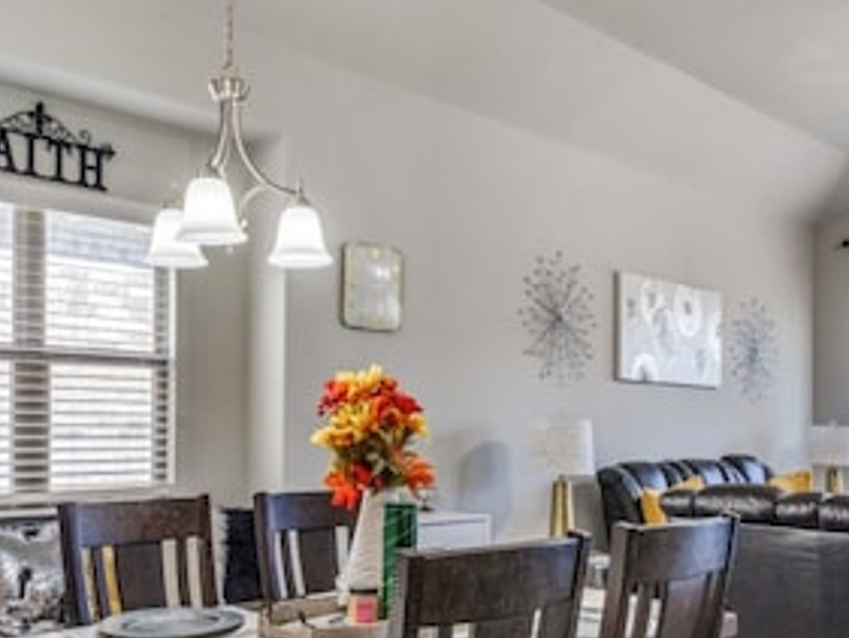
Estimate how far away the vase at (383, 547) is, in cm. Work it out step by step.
Endpoints: (397, 487), (362, 625)
True size ≈ 33.7 cm
Size in pixels = √((397 − 362)² + (625 − 487)²) = 142 px
Focal length ≈ 880 px
Distance from the camera = focal length × true size ÷ size in pixels = 880 × 33.7 ÷ 142 = 208.8 cm
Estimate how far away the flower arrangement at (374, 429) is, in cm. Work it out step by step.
Endpoints: (357, 368), (384, 492)
True size ≈ 28.7 cm
Size in pixels = √((384 − 357)² + (492 − 368)²) = 127 px
Distance from the camera = focal length × true size ÷ size in pixels = 880 × 28.7 ÷ 127 = 198.9 cm
